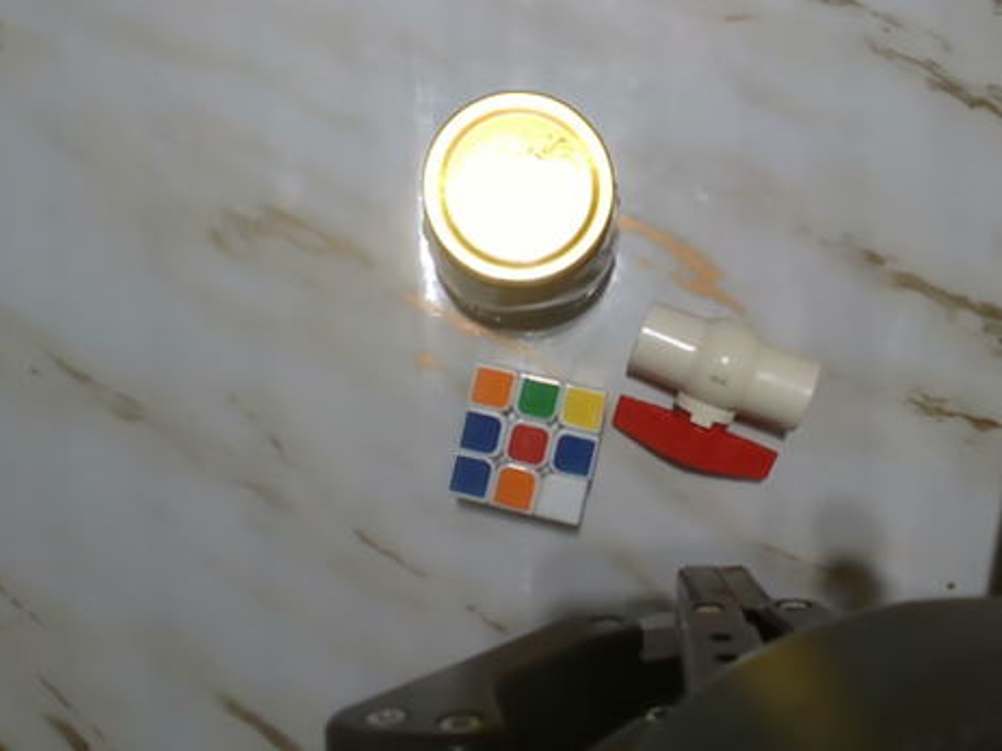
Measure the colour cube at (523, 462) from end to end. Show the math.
Physical size: about 5.5 cm
Endpoints: (512, 512), (544, 377)
Size in pixels = sqrt((544 - 512)^2 + (512 - 377)^2) = 139 px
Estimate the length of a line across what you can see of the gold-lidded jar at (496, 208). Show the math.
Physical size: about 7.0 cm
Endpoints: (425, 208), (615, 208)
Size in pixels = 615 - 425 = 190 px
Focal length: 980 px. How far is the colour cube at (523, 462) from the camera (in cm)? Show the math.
Depth = focal length * physical size / size in pixels = 980 * 5.5 / 139 = 38.8 cm
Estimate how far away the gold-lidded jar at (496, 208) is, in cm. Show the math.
Depth = focal length * physical size / size in pixels = 980 * 7.0 / 190 = 36.1 cm
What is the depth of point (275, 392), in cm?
44.1
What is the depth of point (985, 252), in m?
0.45
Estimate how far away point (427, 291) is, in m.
0.44
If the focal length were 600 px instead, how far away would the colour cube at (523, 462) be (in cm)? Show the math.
Depth = focal length * physical size / size in pixels = 600 * 5.5 / 139 = 23.7 cm
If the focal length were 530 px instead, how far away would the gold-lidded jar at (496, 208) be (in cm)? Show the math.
Depth = focal length * physical size / size in pixels = 530 * 7.0 / 190 = 19.5 cm
